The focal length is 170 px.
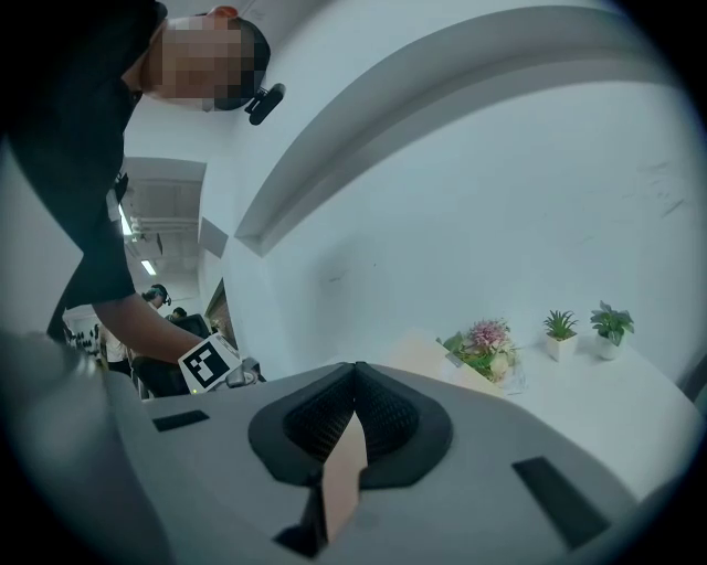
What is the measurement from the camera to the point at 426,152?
348 millimetres

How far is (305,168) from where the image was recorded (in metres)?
0.560

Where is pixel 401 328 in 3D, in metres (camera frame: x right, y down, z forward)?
(0.132, 0.132, 0.453)

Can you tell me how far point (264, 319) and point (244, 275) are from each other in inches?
11.15

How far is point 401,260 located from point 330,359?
1.644 feet

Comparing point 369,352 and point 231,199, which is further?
point 231,199

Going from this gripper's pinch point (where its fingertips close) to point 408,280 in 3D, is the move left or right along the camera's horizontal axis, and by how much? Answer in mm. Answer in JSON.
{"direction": "right", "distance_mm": 147}

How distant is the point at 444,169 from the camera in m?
0.332

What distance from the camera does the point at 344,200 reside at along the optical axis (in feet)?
1.740

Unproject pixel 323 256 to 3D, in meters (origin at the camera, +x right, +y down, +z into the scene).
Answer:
(-0.120, -0.095, 0.623)

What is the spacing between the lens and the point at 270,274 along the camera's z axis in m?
0.929

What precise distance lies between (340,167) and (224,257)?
37.74 inches

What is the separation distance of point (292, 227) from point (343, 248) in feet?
1.121

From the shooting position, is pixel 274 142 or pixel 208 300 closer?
pixel 274 142

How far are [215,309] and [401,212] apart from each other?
3.343 meters

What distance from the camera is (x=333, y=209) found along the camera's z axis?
0.565m

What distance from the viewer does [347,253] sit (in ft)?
1.794

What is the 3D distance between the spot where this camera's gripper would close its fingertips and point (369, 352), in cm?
46.9

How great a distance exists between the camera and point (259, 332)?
86.0cm

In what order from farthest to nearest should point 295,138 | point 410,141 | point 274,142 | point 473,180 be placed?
point 274,142 → point 295,138 → point 410,141 → point 473,180

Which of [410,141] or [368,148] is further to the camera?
[368,148]

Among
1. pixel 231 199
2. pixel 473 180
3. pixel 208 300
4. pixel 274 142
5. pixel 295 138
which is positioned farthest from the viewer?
pixel 208 300

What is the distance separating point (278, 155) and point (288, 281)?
55.7cm

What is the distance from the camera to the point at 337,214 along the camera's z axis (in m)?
0.556

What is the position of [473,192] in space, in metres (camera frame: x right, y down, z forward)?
(0.265, -0.199, 0.302)

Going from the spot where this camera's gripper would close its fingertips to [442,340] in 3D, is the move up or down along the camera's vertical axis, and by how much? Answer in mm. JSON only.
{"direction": "down", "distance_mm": 96}

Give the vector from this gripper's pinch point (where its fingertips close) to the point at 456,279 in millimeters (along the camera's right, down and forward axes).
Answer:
(243, -57, 245)
